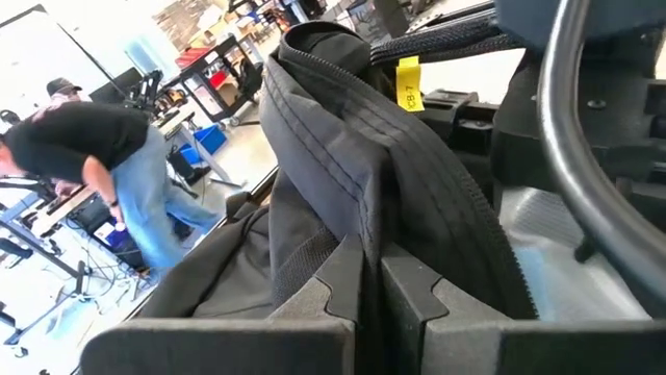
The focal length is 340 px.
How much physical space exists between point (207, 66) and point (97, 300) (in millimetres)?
2579

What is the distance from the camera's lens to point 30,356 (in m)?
2.351

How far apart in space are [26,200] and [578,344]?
10.314ft

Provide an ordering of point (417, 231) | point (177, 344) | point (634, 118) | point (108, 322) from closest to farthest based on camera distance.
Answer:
point (177, 344)
point (417, 231)
point (634, 118)
point (108, 322)

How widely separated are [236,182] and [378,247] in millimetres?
3023

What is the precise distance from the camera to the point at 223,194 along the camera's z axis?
115.07 inches

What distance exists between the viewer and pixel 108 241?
232.8cm

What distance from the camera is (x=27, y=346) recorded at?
2.473 m

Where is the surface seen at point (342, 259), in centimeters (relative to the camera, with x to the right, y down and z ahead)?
(0.2, 1.7, 8.3)

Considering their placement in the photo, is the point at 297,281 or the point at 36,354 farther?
the point at 36,354

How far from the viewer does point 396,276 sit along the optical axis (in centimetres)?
7.5

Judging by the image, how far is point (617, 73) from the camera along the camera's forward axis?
14.0 cm

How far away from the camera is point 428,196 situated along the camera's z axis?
102 mm

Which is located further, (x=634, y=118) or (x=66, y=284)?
(x=66, y=284)

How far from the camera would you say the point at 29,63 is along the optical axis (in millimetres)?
2767

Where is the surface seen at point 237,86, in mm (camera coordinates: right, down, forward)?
(-1175, -1246, 4045)

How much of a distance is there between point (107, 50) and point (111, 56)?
2.42 inches

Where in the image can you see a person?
[94,166]
